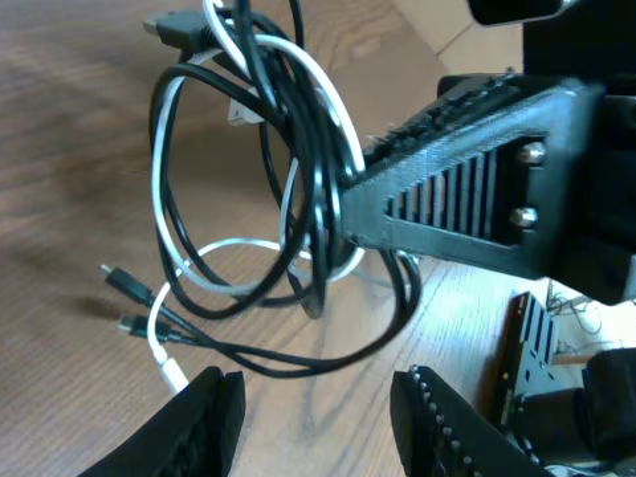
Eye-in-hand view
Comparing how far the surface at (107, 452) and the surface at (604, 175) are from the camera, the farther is the surface at (107, 452).
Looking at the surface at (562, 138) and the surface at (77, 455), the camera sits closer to the surface at (562, 138).
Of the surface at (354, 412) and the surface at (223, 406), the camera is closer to the surface at (223, 406).
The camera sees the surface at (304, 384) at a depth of 32.2 cm.
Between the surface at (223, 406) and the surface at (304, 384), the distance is 24.6 cm.
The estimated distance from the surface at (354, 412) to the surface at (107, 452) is 18.0 cm.
